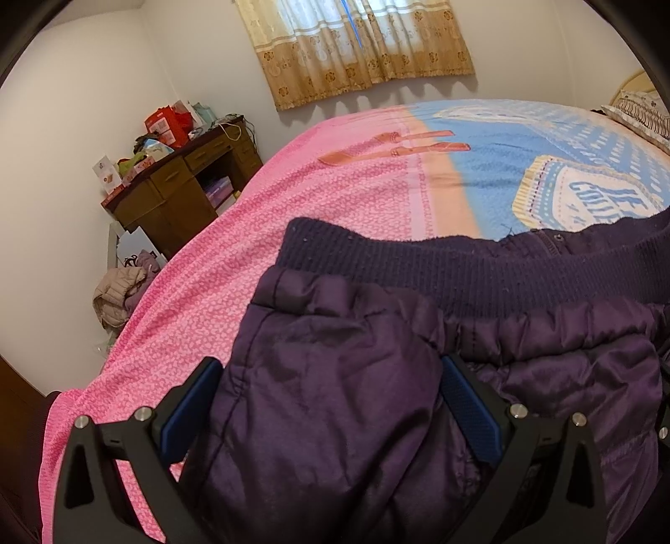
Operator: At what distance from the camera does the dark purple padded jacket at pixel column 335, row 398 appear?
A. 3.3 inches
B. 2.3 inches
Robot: A
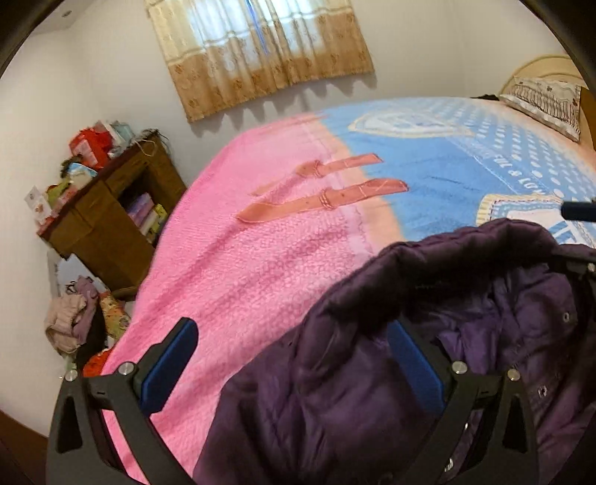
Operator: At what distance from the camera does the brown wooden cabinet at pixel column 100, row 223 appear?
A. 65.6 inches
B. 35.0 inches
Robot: B
